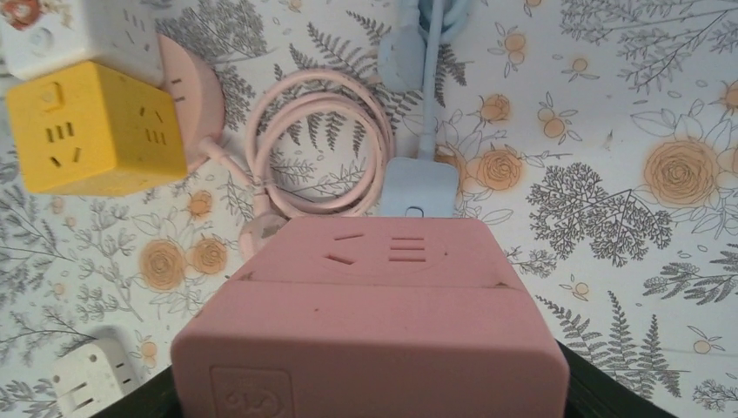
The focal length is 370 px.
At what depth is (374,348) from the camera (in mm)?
53

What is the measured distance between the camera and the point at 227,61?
276mm

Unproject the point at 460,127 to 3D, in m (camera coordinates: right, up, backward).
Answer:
(0.059, 0.056, -0.246)

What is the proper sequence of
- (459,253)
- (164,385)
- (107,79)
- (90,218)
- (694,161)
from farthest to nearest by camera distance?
(90,218)
(694,161)
(107,79)
(459,253)
(164,385)

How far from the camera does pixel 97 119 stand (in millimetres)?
191

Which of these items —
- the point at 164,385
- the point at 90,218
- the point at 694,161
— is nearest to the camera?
the point at 164,385

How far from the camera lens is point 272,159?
0.27m

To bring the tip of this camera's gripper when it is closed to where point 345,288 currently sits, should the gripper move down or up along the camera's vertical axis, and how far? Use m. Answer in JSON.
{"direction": "up", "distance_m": 0.020}

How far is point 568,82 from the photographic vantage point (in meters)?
0.24

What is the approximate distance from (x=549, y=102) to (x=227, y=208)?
23.2 cm

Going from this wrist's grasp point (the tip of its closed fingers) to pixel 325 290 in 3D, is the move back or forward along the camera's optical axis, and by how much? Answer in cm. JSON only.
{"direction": "back", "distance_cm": 2.9}

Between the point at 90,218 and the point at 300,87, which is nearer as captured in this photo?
the point at 300,87

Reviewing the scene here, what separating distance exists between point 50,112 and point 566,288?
1.024 ft

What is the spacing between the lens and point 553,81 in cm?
23.7

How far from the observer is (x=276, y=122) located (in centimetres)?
25.8

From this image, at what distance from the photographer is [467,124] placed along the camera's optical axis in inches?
9.66

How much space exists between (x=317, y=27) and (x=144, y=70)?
0.383 feet

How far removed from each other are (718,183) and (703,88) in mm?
58

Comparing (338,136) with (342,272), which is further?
(338,136)

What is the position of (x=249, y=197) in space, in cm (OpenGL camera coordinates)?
(-8.8, 1.1, -27.1)

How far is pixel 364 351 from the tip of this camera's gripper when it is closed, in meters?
0.04

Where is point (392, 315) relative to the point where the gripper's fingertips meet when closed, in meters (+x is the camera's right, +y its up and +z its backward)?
(0.002, 0.018, 0.037)

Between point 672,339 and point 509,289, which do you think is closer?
point 509,289

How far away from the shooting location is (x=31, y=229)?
0.995 ft

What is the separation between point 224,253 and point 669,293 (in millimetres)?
293

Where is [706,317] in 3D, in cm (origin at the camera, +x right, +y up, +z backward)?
(20.0, -6.2, -22.0)

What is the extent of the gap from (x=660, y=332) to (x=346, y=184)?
0.709 ft
